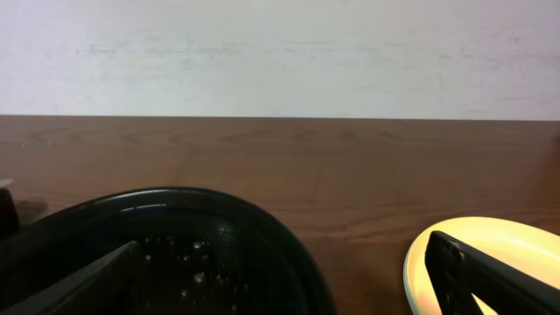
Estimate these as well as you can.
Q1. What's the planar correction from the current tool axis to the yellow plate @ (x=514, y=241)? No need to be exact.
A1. 24 centimetres to the right / 13 centimetres down.

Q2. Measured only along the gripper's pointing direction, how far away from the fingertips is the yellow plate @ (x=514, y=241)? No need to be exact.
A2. About 15 centimetres.

